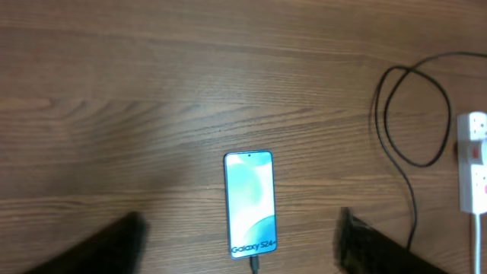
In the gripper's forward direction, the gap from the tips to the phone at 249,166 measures 246 mm.
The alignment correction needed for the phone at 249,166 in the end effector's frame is 8 mm right and 131 mm down.
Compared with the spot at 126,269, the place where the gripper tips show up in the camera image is higher.
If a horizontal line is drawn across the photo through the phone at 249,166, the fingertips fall below it.
